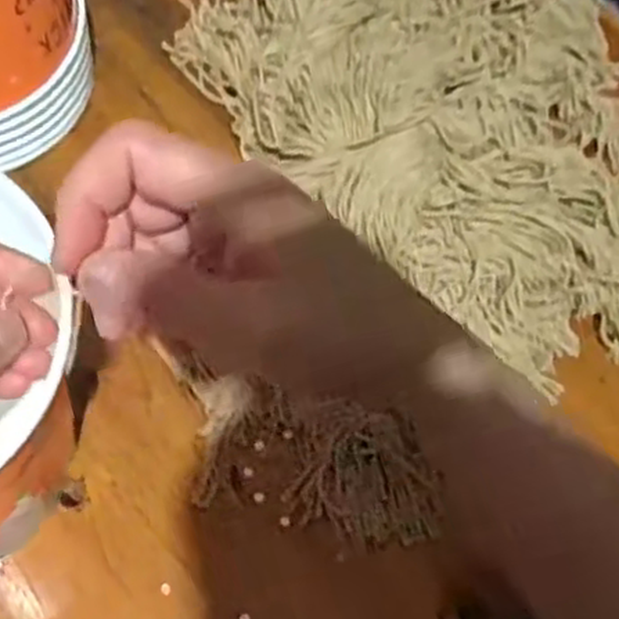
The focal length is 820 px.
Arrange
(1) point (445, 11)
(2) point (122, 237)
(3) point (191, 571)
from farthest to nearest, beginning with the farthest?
1. (1) point (445, 11)
2. (3) point (191, 571)
3. (2) point (122, 237)

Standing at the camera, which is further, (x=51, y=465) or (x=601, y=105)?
(x=601, y=105)

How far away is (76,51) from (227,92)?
92 millimetres

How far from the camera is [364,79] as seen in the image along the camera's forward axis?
480mm

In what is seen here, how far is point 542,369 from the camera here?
0.45 meters

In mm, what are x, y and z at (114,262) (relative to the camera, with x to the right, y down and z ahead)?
(-59, -14, 246)

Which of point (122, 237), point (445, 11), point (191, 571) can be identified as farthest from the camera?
point (445, 11)

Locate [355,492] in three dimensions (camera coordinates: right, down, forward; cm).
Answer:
(2.2, 9.0, 39.7)

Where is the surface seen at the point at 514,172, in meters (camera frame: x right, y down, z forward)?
(0.105, -0.068, 0.458)

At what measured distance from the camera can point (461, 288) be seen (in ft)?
1.38

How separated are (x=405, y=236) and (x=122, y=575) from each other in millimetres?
219

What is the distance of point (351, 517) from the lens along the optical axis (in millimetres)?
393

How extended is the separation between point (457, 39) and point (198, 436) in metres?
0.27

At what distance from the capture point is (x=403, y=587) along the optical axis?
1.261ft

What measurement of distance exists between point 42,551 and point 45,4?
282 millimetres

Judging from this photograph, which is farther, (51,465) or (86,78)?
(86,78)

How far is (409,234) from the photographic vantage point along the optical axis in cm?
42.7

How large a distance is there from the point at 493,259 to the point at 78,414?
224 mm

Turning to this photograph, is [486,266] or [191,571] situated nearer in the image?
[191,571]

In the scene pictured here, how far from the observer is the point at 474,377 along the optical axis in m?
0.28

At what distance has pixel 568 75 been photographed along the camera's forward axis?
1.731 feet

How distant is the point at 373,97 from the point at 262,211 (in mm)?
252

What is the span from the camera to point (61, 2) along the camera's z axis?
0.46 m
